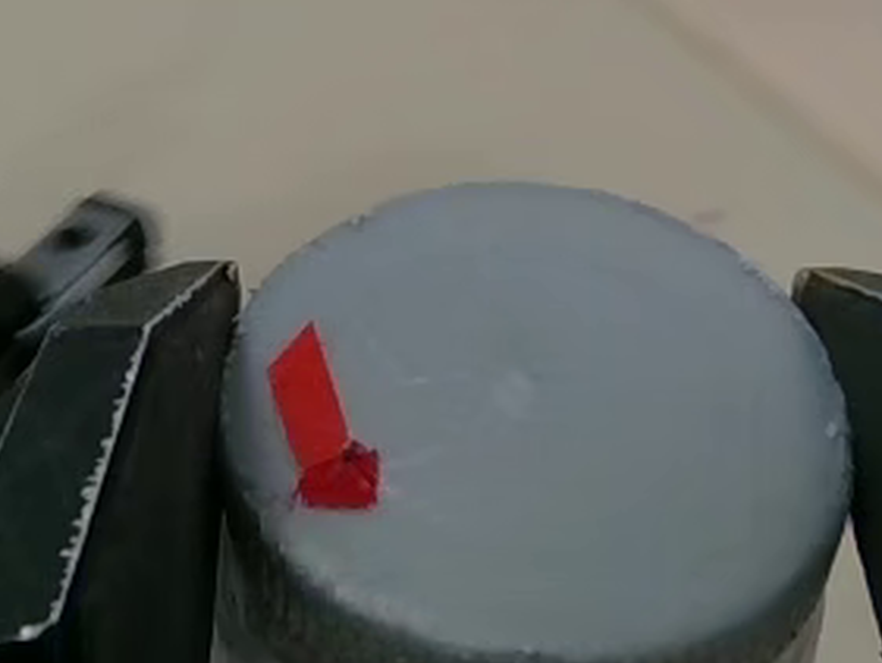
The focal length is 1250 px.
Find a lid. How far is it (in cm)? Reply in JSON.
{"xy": [538, 438], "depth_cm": 8.8}
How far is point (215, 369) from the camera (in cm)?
9.3
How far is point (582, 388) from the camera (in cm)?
9.1
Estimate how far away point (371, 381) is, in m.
0.091
